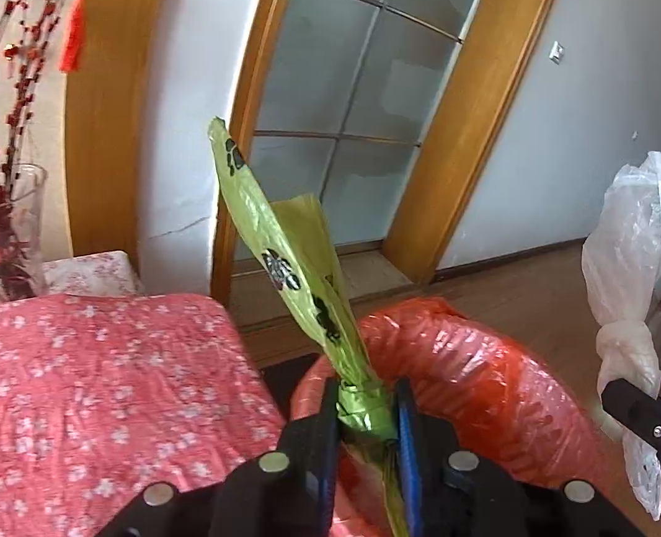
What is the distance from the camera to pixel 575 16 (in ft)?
3.677

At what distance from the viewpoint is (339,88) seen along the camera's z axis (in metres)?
1.223

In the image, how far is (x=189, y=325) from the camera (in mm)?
298

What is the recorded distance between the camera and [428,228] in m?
1.606

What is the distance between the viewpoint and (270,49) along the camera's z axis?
2.307 ft

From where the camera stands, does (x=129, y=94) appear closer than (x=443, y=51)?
Yes

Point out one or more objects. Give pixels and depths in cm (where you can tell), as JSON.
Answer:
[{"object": "green bag", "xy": [283, 258], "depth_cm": 10.0}, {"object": "bin", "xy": [501, 388], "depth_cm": 36.5}, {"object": "worktop", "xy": [30, 420]}]

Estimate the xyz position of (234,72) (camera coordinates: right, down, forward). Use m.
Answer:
(-0.208, -0.411, 0.710)

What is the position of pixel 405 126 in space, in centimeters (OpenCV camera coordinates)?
(29.7, -59.2, 147.9)

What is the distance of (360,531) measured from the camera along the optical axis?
18.0 centimetres

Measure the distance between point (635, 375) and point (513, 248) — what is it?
2233mm

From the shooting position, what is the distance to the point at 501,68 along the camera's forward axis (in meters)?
1.187

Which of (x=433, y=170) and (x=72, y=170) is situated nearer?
(x=72, y=170)

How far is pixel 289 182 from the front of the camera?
1.366 metres

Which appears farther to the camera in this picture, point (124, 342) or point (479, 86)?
point (479, 86)

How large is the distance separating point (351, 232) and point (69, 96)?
1327 mm

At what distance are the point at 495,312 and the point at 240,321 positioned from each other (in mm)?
1206

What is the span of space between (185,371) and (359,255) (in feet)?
5.107
